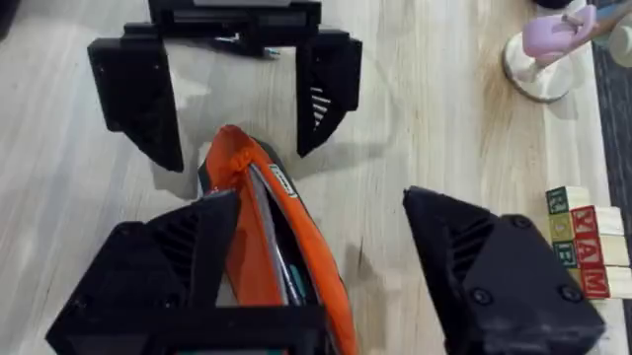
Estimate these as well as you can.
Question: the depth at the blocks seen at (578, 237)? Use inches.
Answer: 15.2 inches

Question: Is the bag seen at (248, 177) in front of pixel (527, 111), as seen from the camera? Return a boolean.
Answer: true

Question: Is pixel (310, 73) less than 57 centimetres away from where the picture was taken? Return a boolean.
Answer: true

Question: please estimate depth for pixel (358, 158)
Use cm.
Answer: 39.7 centimetres

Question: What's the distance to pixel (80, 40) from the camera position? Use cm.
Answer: 36.9 centimetres

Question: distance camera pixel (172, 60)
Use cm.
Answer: 38.4 centimetres

